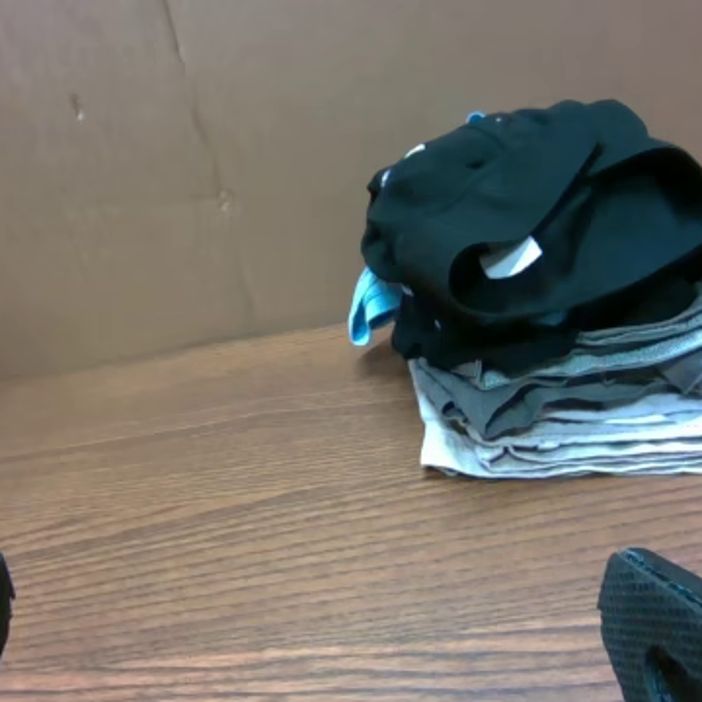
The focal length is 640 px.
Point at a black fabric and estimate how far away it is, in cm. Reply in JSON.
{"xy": [558, 174], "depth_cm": 35.6}
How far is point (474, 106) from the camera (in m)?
0.55
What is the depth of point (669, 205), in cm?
34.1
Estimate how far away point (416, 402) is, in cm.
48.1
